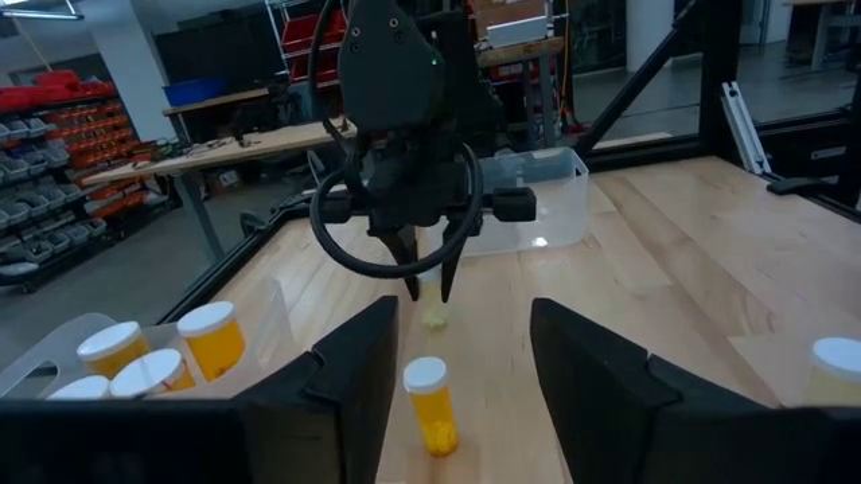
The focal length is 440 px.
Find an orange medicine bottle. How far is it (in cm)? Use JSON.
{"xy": [425, 371], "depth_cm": 26.4}
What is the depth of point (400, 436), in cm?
30.1
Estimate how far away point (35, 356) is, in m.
0.339
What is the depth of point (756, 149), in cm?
60.4
